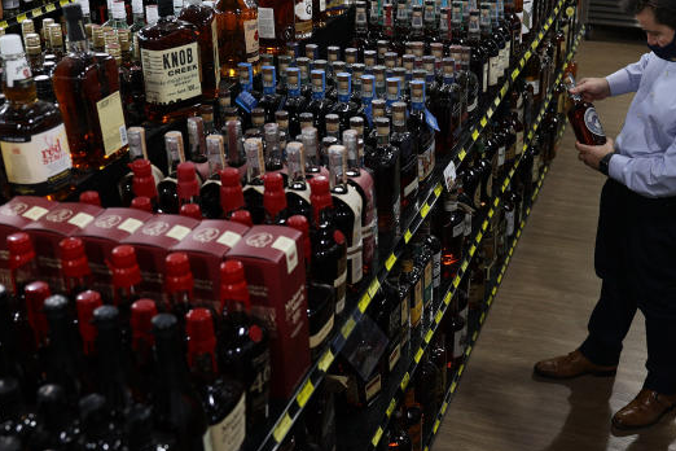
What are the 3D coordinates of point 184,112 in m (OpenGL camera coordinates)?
(-0.39, 0.29, -2.19)

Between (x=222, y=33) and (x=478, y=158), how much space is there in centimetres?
128

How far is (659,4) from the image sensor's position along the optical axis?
2.51m

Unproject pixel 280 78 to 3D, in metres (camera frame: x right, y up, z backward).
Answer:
(-0.18, 0.45, -2.61)

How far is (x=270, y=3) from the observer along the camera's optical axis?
2.81 m

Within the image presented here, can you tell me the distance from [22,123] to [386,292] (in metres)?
1.15

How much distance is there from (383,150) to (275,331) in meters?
0.80

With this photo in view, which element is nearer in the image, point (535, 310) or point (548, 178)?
point (535, 310)

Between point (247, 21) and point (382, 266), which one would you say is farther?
point (247, 21)

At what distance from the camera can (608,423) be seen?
325 centimetres

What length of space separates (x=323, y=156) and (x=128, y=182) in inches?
18.9

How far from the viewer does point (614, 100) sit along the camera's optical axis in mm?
6592

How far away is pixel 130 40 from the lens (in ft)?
7.29

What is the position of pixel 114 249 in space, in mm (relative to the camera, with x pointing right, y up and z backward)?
(-369, -39, -1431)

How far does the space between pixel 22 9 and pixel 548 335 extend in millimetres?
3030

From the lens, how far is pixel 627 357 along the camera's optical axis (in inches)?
142

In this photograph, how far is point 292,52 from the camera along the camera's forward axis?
264 centimetres

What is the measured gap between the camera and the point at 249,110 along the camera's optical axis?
2.29 meters

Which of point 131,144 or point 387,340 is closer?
point 131,144

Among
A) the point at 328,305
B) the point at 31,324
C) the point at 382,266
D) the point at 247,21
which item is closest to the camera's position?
the point at 31,324

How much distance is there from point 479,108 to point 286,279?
1.85 metres

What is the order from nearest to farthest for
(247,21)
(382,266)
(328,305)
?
(328,305), (382,266), (247,21)

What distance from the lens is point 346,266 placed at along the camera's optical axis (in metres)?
1.86
